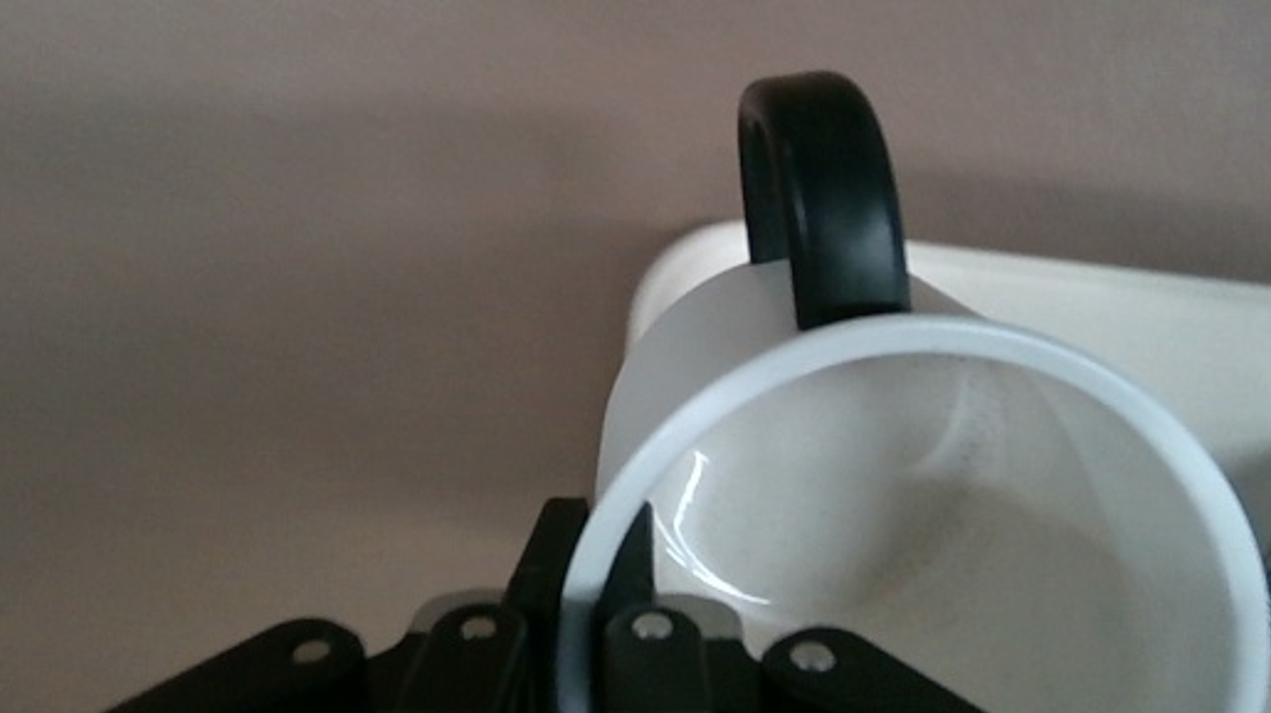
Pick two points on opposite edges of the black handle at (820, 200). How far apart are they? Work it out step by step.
Actual size ~ 3.7 cm
Opposite edges: (802, 72), (837, 322)
Apparent size = sqrt((837 - 802)**2 + (322 - 72)**2) = 252 px
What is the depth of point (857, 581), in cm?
19.4
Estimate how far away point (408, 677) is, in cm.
10.9
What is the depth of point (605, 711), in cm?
10.1
